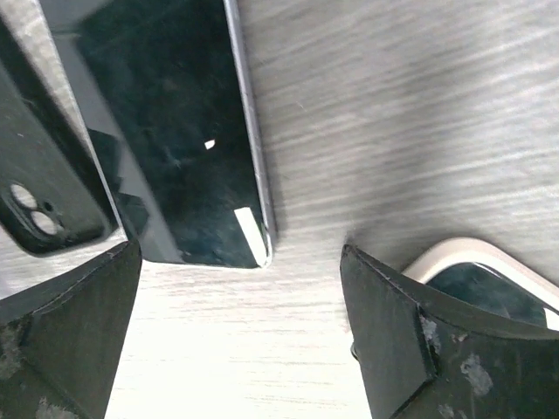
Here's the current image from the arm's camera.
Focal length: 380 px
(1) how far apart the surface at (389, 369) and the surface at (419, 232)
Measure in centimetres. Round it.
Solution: About 6 centimetres.
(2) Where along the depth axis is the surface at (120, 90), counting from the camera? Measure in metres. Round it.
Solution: It's about 0.13 metres away.
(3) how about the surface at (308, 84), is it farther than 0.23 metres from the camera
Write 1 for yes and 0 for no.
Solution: 0
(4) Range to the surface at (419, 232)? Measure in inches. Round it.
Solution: 6 inches or so.
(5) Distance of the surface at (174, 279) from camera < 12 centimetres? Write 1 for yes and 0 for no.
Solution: 0
